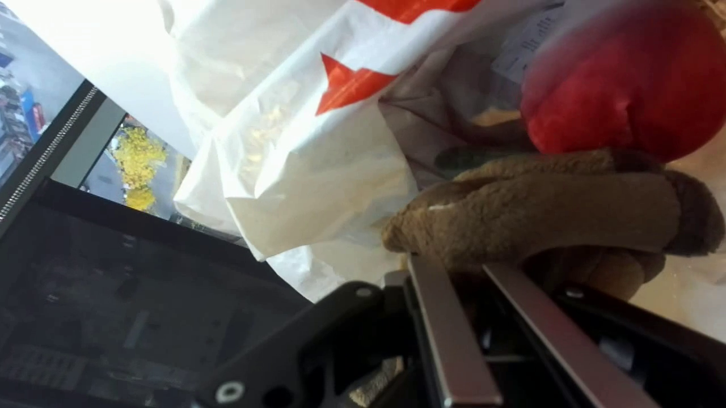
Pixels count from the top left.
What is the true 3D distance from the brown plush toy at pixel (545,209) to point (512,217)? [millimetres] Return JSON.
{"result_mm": 10}
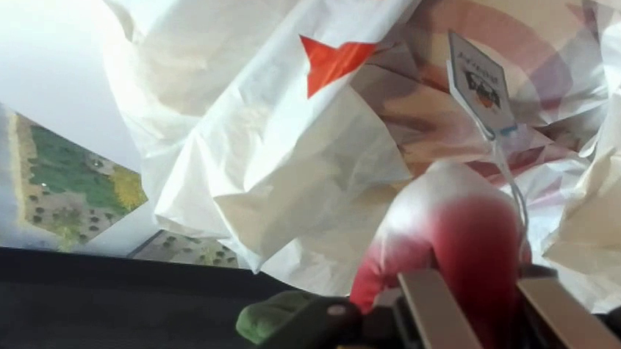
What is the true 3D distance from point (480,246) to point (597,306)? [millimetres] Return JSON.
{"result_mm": 229}
